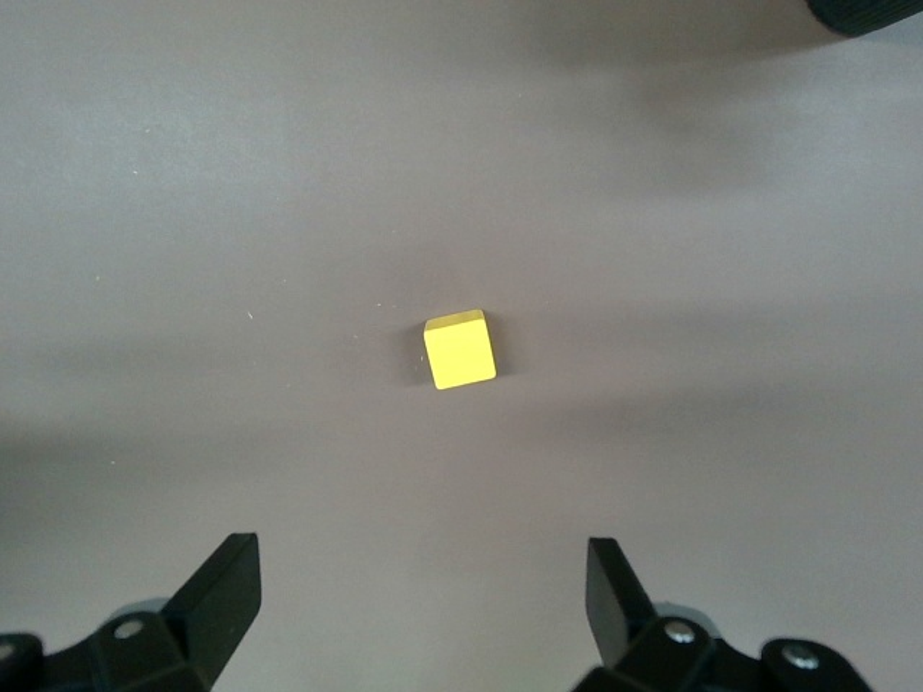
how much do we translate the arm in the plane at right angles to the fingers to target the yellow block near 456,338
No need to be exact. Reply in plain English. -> The end effector points straight at the yellow block near 456,338 after shifting 0.01 m to the right and 0.04 m up.
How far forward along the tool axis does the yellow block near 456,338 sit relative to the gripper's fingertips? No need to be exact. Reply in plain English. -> For the fingertips to be even with the yellow block near 456,338, the arm must advance 0.28 m.
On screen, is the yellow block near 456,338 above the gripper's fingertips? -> Yes.
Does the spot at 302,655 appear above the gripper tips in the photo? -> No.
